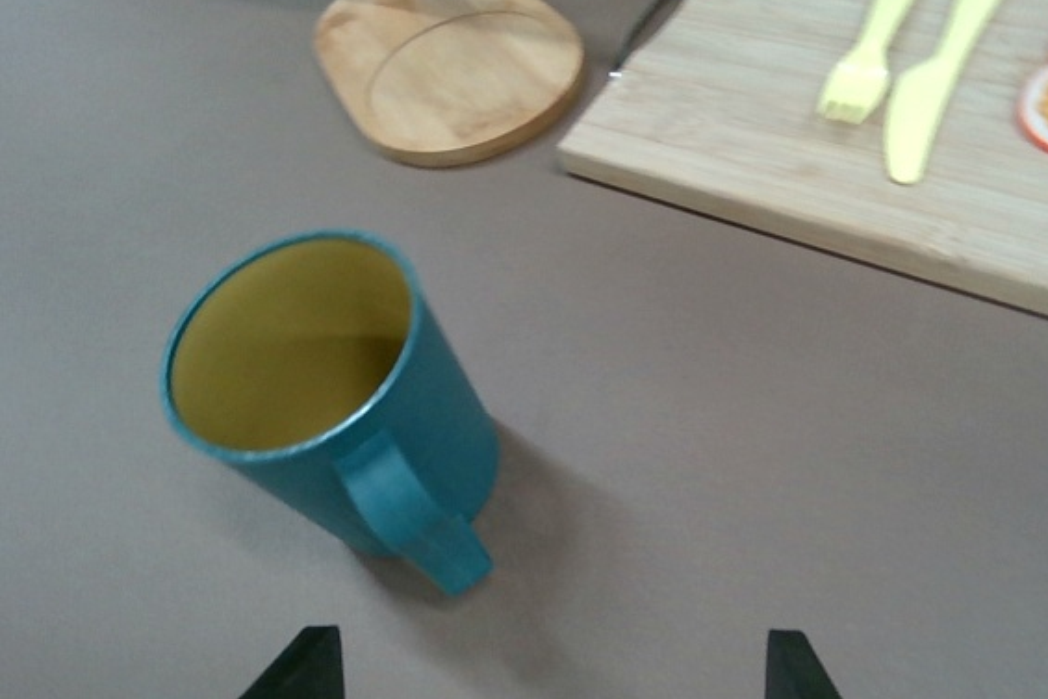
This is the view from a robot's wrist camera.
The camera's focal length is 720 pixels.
**Is the arm less likely to bump nearby things while moving the handle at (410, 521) than while moving the cup?**
Yes.

**Which side of the image centre is crowded by the cup, right or left?**
Left.

**If one were laid flat on top of the other, which could end up completely hidden from above, the handle or the cup?**
The handle.

**Were the cup exchanged with an item placed at the very middle of the picture, in which direction, right or left, would the cup be carried?**
Right.

